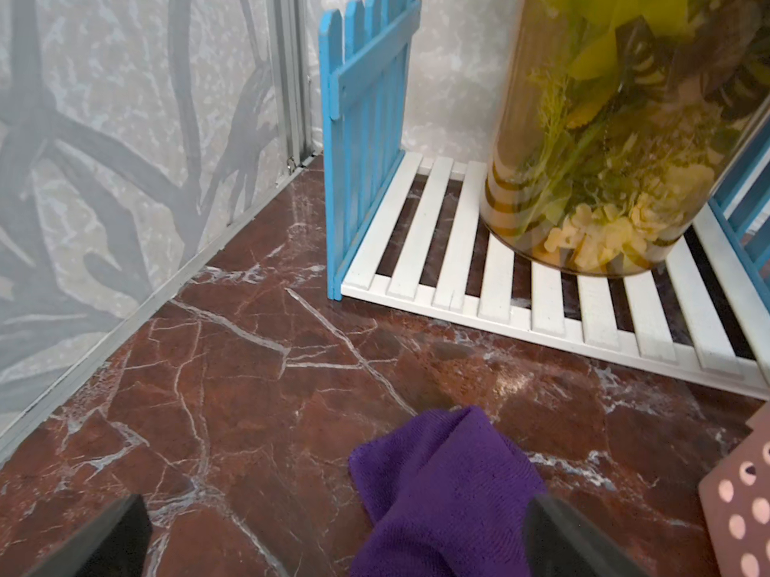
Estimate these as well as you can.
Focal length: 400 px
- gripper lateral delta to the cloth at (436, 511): right 3.9 cm
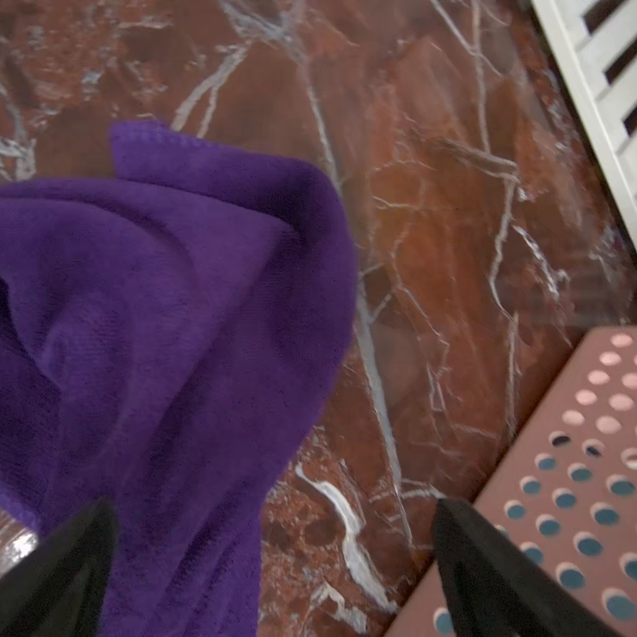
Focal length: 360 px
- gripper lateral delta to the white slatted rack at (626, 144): right 21.6 cm
